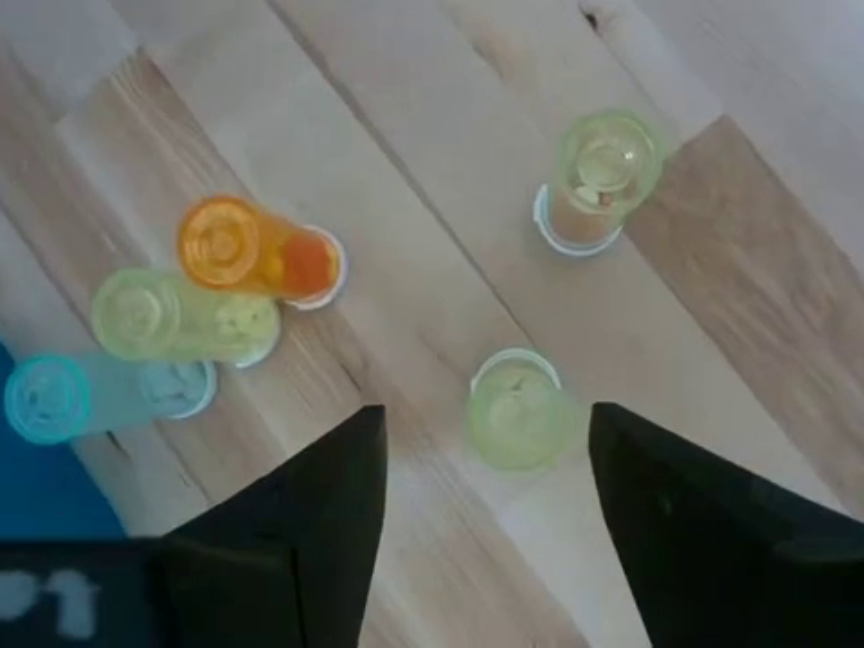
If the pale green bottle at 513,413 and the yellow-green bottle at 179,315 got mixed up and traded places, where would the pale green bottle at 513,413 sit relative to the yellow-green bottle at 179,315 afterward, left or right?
left
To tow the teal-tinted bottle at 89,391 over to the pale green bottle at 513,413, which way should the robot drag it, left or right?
right
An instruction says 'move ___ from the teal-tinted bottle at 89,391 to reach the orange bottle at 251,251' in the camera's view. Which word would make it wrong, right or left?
left
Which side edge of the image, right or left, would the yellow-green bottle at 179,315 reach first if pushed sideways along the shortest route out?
left
